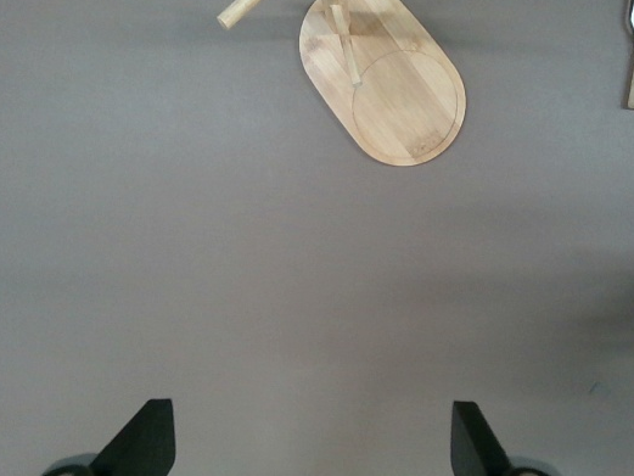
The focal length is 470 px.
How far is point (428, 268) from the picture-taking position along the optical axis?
580 millimetres

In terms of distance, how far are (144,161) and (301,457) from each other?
17.40 inches

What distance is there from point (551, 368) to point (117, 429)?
594mm

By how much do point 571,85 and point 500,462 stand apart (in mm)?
534

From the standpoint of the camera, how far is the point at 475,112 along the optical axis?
0.54 metres

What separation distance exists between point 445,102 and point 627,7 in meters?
0.22

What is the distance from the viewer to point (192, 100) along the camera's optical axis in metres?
0.57

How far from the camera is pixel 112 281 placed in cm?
61.9

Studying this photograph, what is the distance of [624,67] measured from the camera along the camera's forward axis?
51.8 centimetres

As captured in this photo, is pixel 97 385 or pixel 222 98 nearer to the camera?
pixel 222 98

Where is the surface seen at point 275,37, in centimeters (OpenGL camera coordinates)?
(-4.7, 22.9, -54.6)

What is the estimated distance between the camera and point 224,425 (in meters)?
0.65

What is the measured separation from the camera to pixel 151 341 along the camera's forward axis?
63.0cm

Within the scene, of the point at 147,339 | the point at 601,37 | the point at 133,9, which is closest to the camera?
the point at 601,37

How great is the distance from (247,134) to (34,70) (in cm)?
26.3

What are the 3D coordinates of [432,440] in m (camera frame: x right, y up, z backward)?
(0.157, -0.274, -0.622)

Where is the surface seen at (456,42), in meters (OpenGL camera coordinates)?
(0.159, 0.222, -0.529)

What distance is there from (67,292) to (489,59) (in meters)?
0.60

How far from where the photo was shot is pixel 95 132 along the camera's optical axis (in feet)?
1.92

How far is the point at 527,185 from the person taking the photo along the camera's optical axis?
0.55m

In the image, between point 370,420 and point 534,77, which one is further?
point 370,420

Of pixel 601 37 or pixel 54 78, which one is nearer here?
pixel 601 37

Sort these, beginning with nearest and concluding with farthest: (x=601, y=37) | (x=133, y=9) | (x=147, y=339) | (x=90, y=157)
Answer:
(x=601, y=37) < (x=133, y=9) < (x=90, y=157) < (x=147, y=339)
